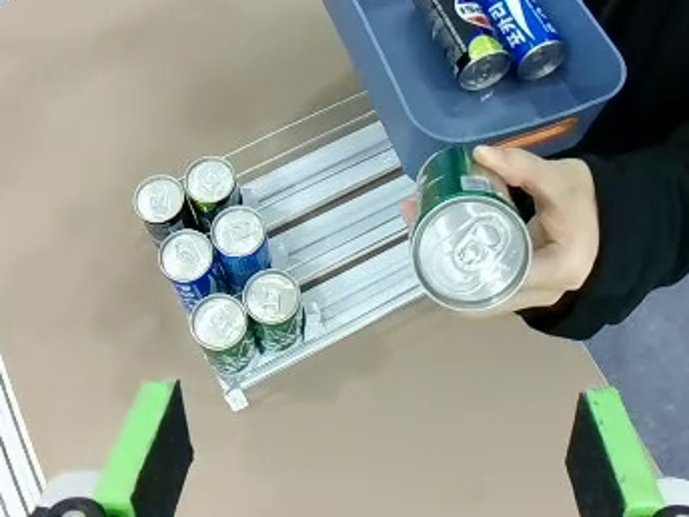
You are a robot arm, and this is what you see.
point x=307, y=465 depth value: 729 millimeters
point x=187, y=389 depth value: 757 millimeters
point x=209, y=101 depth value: 885 millimeters
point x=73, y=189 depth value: 839 millimeters
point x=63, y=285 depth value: 794 millimeters
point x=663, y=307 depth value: 1786 millimeters
